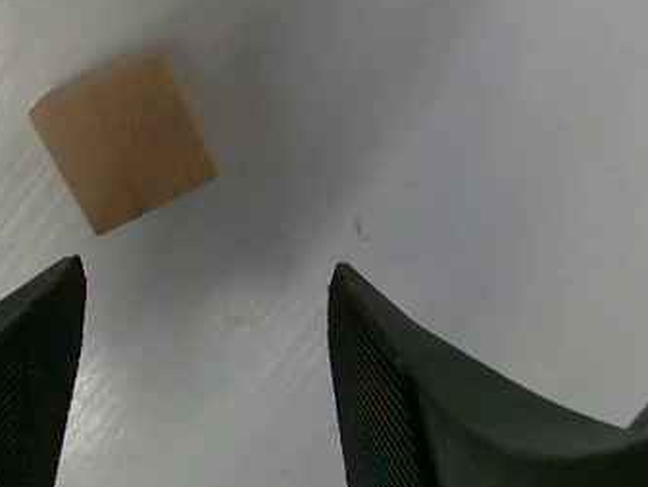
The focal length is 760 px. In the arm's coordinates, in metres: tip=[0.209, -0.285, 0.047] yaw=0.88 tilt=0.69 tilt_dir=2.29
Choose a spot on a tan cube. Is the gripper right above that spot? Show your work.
Tan cube: at (122, 133)
Going straight down, the gripper lands at: (188, 218)
Gap right in the picture ≈ -0.015 m
Gap up in the picture ≈ 0.026 m
Picture right, in the arm's axes = (cos(yaw), sin(yaw)) = (cos(0.88), sin(0.88)) = (0.637, 0.771)
Picture up, in the arm's axes = (-sin(yaw), cos(yaw)) = (-0.771, 0.637)
Move = gap right · picture right + gap up · picture up = -0.015 · (0.637, 0.771) + 0.026 · (-0.771, 0.637) = (-0.030, 0.005) m
Target = tip + move = (0.209, -0.285) + (-0.030, 0.005) = (0.179, -0.280) m
Distance to move = √((-0.030)² + 0.005²) = 0.030 m
Lined up (within 0.02 m)? 0.030 ≥ 0.02, so no
